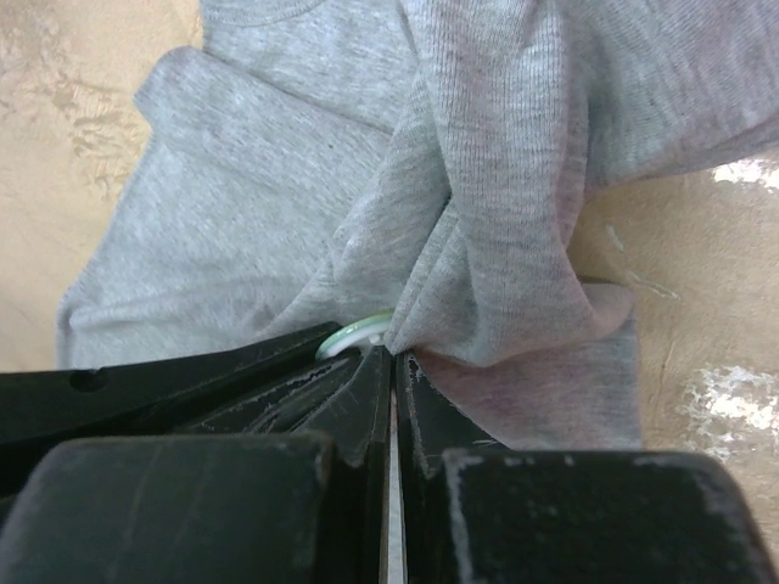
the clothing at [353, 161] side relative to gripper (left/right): left
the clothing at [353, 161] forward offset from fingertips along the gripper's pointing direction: 7.3 cm
